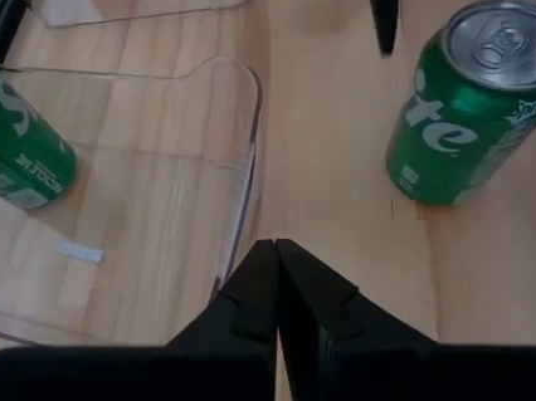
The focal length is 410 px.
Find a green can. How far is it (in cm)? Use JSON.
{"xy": [496, 59], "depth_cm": 17.9}
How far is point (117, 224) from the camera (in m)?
0.313
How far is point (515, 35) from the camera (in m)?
0.181
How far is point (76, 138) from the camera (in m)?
0.356
